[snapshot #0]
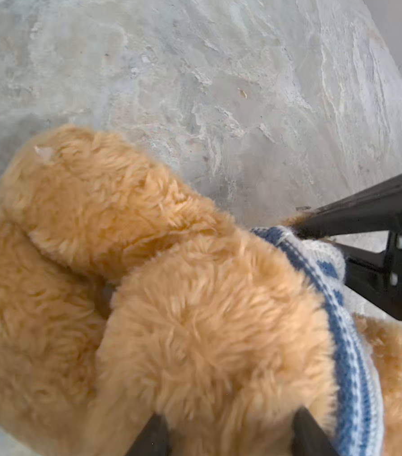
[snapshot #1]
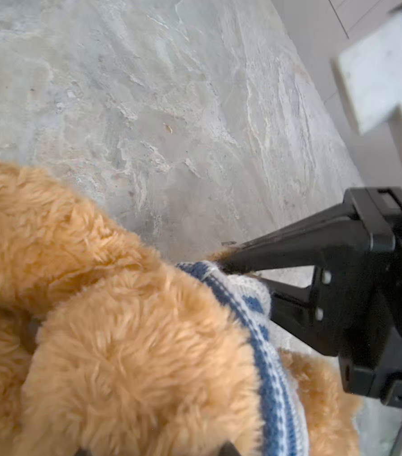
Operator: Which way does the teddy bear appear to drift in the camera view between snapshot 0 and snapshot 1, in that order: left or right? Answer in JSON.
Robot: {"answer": "left"}
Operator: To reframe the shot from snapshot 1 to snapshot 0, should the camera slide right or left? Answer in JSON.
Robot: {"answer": "left"}
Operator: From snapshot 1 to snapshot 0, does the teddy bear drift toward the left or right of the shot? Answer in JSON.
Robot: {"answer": "right"}
